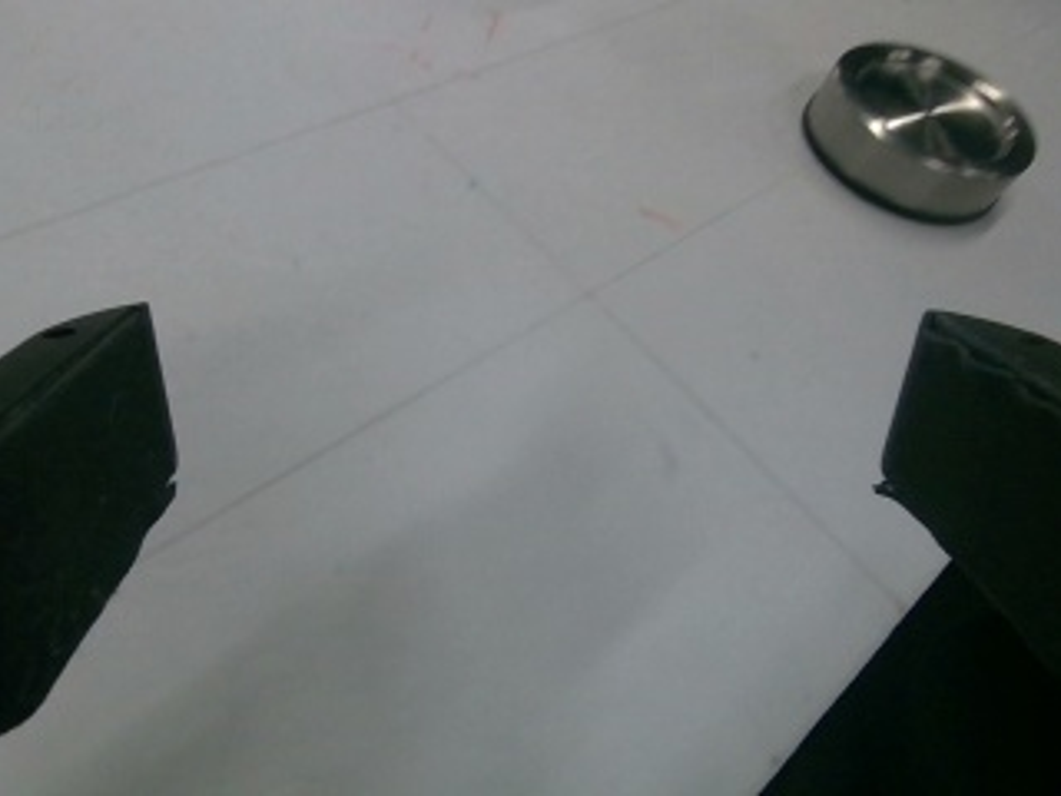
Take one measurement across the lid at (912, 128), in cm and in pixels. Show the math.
Actual size ~ 6.7 cm
Edge pixels: (828, 80), (1009, 184)
Size in pixels = sqrt((1009 - 828)**2 + (184 - 80)**2) = 209 px
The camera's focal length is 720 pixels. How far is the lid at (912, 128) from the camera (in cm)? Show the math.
Distance from the camera = focal length * actual size / size in pixels = 720 * 6.7 / 209 = 23.1 cm
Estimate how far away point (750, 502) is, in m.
0.170
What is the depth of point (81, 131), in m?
0.196
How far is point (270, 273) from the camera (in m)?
0.181
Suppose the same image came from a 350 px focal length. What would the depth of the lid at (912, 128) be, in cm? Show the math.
Distance from the camera = focal length * actual size / size in pixels = 350 * 6.7 / 209 = 11.2 cm
